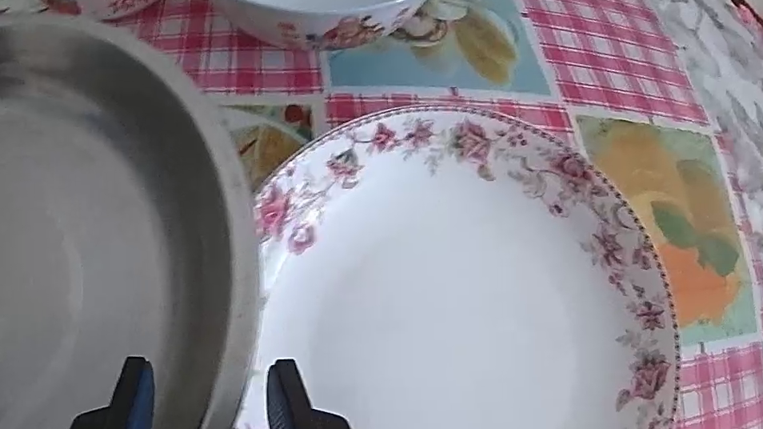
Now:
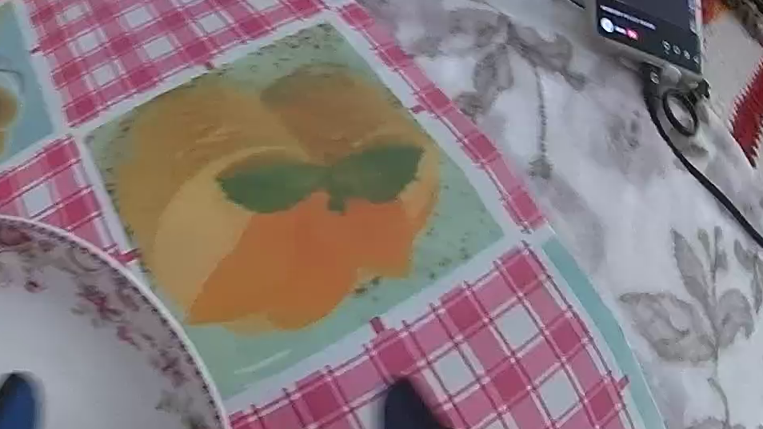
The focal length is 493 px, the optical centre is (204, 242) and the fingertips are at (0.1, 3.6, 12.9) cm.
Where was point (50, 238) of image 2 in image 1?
[608, 188]
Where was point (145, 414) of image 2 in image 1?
[604, 341]
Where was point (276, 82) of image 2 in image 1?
[684, 160]
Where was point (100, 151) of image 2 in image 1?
[586, 134]
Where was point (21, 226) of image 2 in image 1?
[587, 166]
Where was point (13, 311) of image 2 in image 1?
[528, 219]
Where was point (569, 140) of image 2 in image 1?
out of view
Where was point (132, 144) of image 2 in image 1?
[606, 144]
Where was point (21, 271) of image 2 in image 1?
[555, 194]
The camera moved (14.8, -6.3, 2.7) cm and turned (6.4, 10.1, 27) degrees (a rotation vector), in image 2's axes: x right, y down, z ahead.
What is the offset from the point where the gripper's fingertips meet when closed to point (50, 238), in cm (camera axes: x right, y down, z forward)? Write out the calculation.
Same point in image 1: (608, 188)
Lens distortion: too large to triangulate
Depth by eye ~ 13.9 cm
Right of the camera ~ -4.5 cm
Down from the camera ~ -0.1 cm
From the fingertips = (right, down, depth) - fingertips = (-4.5, -0.1, 13.9) - (0.1, 3.6, 12.9) = (-4.6, -3.7, 1.0) cm
Between the fingers? no
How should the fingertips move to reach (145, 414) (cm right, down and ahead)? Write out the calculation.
Same point in image 1: (604, 341)
Lens distortion: too large to triangulate
Depth by eye ~ 13.6 cm
Right of the camera ~ -1.7 cm
Down from the camera ~ 5.0 cm
From the fingertips = (right, down, depth) - fingertips = (-1.7, 5.0, 13.6) - (0.1, 3.6, 12.9) = (-1.8, 1.4, 0.7) cm
Between the fingers? maybe
